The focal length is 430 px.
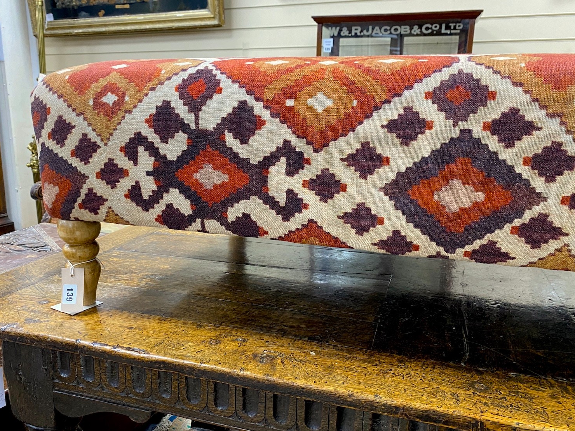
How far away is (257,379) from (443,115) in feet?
1.47

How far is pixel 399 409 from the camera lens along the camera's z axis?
57 cm

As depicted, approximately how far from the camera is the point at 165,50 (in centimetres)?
223

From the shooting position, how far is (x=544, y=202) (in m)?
0.54

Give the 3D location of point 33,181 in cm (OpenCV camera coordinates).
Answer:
(-153, -21, 261)

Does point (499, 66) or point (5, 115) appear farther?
point (5, 115)

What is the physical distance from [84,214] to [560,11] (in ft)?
6.12

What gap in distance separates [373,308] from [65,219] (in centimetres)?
61

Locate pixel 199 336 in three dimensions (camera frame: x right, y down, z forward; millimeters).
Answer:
(-151, 209, 744)

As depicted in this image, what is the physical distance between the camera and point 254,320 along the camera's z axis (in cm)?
81

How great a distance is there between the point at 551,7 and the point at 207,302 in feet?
5.73

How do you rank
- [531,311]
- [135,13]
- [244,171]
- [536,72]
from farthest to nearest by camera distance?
1. [135,13]
2. [531,311]
3. [244,171]
4. [536,72]

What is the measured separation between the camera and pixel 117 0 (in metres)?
2.21

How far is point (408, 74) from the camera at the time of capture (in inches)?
22.1

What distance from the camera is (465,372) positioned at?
64cm

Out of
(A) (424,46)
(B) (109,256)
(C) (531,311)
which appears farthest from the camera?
(A) (424,46)

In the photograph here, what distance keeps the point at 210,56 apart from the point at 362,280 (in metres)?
1.65

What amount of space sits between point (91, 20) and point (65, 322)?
6.70 feet

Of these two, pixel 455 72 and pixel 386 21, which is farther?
pixel 386 21

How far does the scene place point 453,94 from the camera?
54 centimetres

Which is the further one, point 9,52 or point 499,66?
point 9,52

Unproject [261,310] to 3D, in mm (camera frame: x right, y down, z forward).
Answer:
(-52, 189, 860)

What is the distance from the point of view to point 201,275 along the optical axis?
107cm
